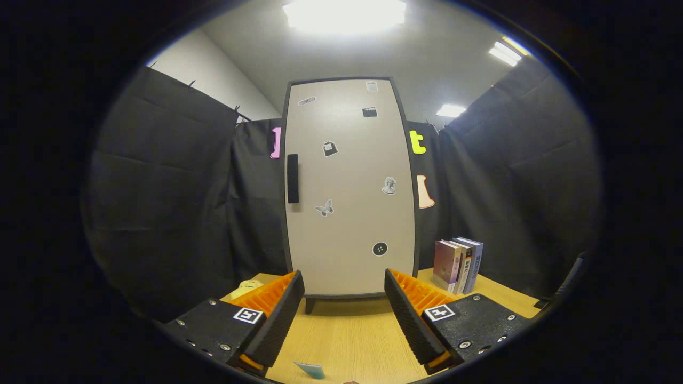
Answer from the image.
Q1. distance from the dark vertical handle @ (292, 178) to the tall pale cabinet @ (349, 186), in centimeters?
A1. Straight line: 14.7 cm.

